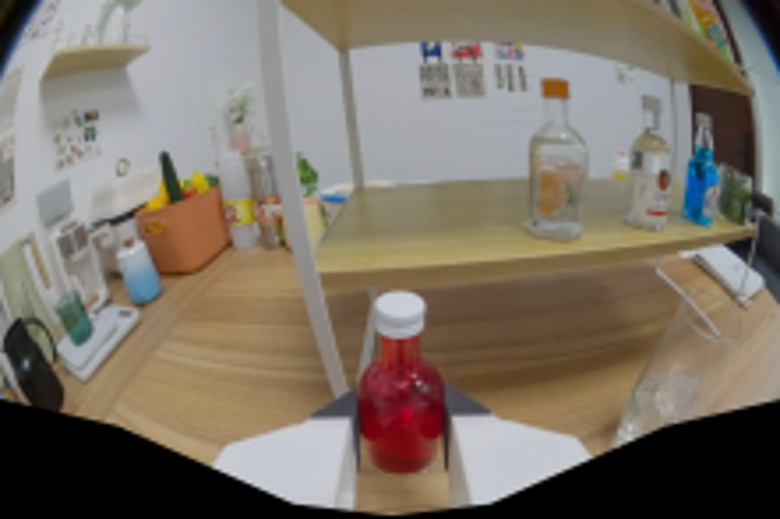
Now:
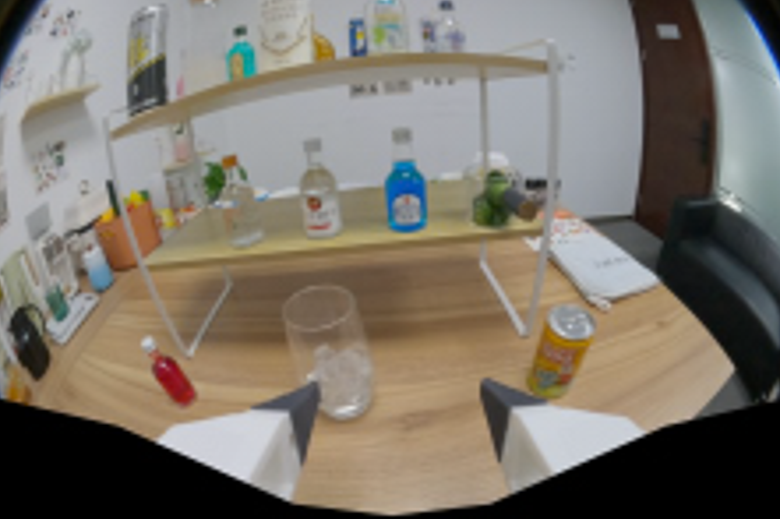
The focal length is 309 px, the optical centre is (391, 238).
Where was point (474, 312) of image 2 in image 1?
[682, 319]
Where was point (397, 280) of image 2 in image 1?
[599, 292]
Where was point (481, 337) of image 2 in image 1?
[699, 342]
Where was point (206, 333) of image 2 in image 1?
hidden
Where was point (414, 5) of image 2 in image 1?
hidden
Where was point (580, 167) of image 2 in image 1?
hidden
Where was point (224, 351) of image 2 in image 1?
hidden
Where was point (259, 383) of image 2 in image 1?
hidden
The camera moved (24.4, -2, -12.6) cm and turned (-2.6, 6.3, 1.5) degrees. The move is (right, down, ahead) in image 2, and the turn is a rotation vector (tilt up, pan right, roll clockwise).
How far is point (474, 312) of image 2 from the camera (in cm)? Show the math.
In image 1: (682, 319)
Lens distortion: too large to triangulate
Depth ~ 42.6 cm
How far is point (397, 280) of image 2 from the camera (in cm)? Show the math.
In image 1: (599, 292)
Lens distortion: too large to triangulate
Depth ~ 51.8 cm
